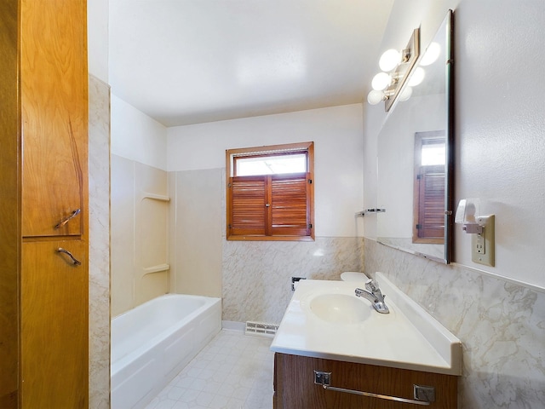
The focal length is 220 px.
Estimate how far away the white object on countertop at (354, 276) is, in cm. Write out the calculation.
Endpoints: (340, 277), (368, 278)
Real span ≈ 25.6 cm
Apparent span = √((368 - 340)² + (278 - 277)²) = 28 px
Distance = focal length · real span / apparent span = 220 · 25.6 / 28 = 201.1 cm
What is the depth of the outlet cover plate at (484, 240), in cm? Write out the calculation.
Endpoints: (483, 216), (483, 265)
Real span ≈ 11.9 cm
Apparent span = 265 - 216 = 49 px
Distance = focal length · real span / apparent span = 220 · 11.9 / 49 = 53.4 cm
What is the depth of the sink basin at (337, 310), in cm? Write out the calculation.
Endpoints: (310, 304), (372, 309)
Real span ≈ 36.7 cm
Apparent span = √((372 - 310)² + (309 - 304)²) = 62 px
Distance = focal length · real span / apparent span = 220 · 36.7 / 62 = 130.2 cm
